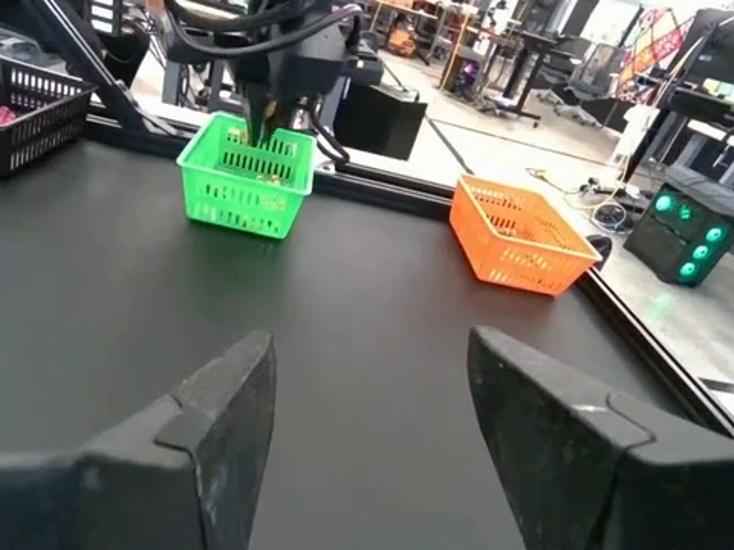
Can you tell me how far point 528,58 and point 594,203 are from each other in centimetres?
183.3

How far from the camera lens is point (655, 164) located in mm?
3777

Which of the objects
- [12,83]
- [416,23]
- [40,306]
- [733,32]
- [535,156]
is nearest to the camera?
[40,306]

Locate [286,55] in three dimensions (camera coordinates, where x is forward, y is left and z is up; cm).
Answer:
(35.0, 5.8, 15.7)

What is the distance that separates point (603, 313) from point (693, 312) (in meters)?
2.689

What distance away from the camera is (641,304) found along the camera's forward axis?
2.636 metres

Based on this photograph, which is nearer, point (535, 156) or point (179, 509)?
point (179, 509)

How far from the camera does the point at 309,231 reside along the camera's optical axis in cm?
48.3

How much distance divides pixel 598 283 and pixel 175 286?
0.415 m

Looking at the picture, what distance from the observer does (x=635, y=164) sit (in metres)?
3.860

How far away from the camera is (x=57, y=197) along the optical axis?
400 mm

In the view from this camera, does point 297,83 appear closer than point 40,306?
No

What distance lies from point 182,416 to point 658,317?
2904 mm

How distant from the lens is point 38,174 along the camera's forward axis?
0.422 metres

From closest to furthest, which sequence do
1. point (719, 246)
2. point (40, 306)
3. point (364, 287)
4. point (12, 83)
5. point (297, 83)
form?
point (40, 306)
point (297, 83)
point (364, 287)
point (12, 83)
point (719, 246)

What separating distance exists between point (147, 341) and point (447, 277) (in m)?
0.286

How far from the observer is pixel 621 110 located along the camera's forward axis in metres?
4.800

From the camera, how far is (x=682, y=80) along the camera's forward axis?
3.453 m

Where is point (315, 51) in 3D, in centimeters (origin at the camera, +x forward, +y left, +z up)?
(34.9, 3.7, 16.0)

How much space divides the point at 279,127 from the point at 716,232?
3084mm

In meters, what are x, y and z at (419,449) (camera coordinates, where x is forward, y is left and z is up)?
(0.291, -0.030, -0.101)

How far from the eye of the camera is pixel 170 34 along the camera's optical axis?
1.133 feet

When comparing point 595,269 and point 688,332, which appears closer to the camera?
point 595,269
